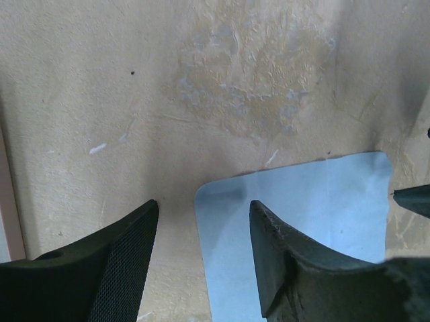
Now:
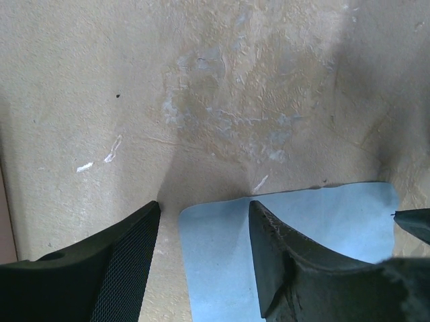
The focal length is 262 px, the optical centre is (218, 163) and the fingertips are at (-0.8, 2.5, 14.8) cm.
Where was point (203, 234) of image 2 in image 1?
[219, 210]
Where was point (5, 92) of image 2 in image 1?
[9, 69]
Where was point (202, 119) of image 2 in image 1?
[216, 96]
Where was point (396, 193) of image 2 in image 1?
[389, 161]
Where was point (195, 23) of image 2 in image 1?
[208, 0]
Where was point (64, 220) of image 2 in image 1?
[76, 206]
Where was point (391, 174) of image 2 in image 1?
[384, 144]
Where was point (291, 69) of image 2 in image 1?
[297, 46]
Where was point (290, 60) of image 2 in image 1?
[297, 38]
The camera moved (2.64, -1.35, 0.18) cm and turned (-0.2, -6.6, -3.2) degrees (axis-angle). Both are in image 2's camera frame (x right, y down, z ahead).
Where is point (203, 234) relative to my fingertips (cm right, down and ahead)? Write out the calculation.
Match in image 1: (219, 210)
Lens distortion: small
Corrected for the turn = (219, 210) rotated by (0.2, 6.6, 3.2) degrees = (247, 210)
Parallax in x = 247 - 203 = 44 px
Pixels from centre = 247 - 218 = 29 px
Depth = (focal length · move right - pixels from centre · move ahead) / parallax = (262 · 2.64 - 29 · 0.18) / 44 = (691.68 - 5.22) / 44 = 686.46 / 44 = 15.6 cm
Right of the camera = (x - centre x) · depth / focal length = (203 - 218) · 15.6 / 262 = -0.9 cm
Down from the camera = (y - centre y) · depth / focal length = (234 - 163) · 15.6 / 262 = 4.2 cm
From the fingertips = (right, down, depth) - fingertips = (-0.9, 4.2, 15.6) - (-0.8, 2.5, 14.8) = (-0.1, 1.7, 0.8) cm
Between the fingers? maybe
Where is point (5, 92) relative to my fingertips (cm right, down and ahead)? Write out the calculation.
Match in image 1: (9, 69)
Lens distortion: small
Corrected for the turn = (9, 69) rotated by (0.2, 6.6, 3.2) degrees = (59, 65)
Parallax in x = 59 - 5 = 54 px
Pixels from centre = 59 - 218 = -159 px
Depth = (focal length · move right - pixels from centre · move ahead) / parallax = (262 · 2.64 - (-159) · 0.18) / 54 = (691.68 - (-28.62)) / 54 = 720.3 / 54 = 13.3 cm
Right of the camera ≈ -11.0 cm
Down from the camera ≈ -3.7 cm
From the fingertips = (right, down, depth) - fingertips = (-11.0, -3.7, 13.3) - (-0.8, 2.5, 14.8) = (-10.2, -6.2, -1.5) cm
Between the fingers? no
